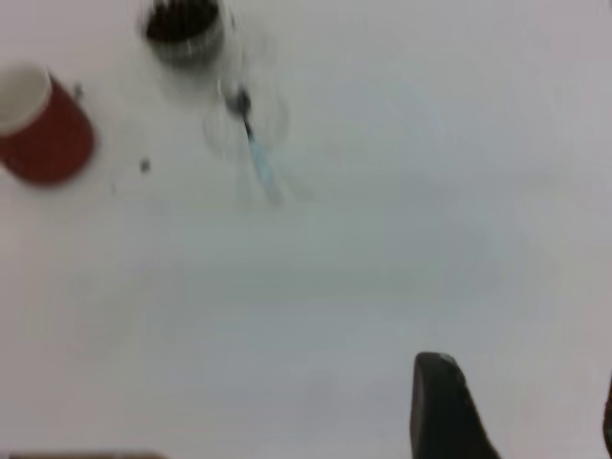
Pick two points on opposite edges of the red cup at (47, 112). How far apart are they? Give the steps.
Real span ≈ 10.7 cm
Opposite edges: (47, 70), (47, 184)
Span in the image = 184 − 70 = 114 px
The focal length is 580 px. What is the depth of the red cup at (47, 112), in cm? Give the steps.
Distance from the camera = focal length × real span ÷ span in the image = 580 × 10.7 ÷ 114 = 54.4 cm
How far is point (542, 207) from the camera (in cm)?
50.5
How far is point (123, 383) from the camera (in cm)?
47.7
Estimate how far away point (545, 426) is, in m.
0.424
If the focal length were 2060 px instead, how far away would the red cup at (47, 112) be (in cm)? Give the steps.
Distance from the camera = focal length × real span ÷ span in the image = 2060 × 10.7 ÷ 114 = 193.4 cm
